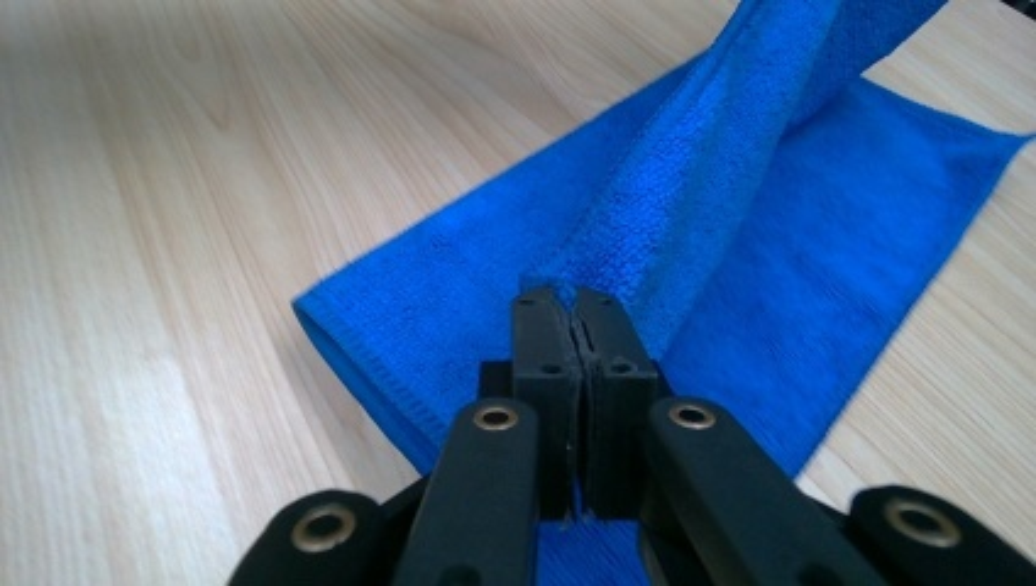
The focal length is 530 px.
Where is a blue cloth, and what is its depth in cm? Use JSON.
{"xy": [824, 159], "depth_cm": 24.4}
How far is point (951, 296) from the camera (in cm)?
21.1
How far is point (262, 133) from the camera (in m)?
0.217
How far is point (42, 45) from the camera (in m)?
0.231
